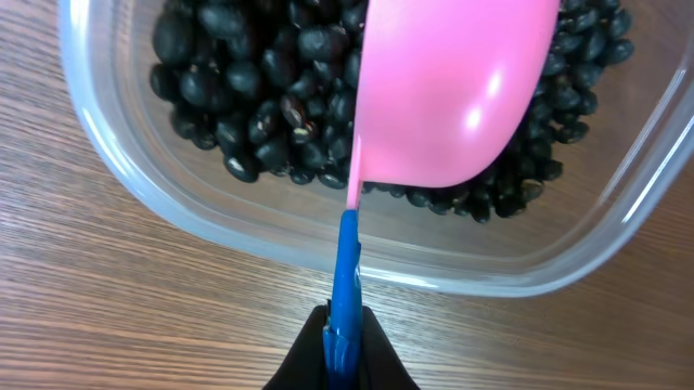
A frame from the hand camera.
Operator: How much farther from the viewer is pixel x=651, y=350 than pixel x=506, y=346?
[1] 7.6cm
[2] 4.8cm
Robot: [2]
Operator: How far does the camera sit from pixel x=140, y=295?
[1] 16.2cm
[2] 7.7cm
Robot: [1]
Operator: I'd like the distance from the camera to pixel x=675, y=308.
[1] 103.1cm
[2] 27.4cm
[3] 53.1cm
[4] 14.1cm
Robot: [2]
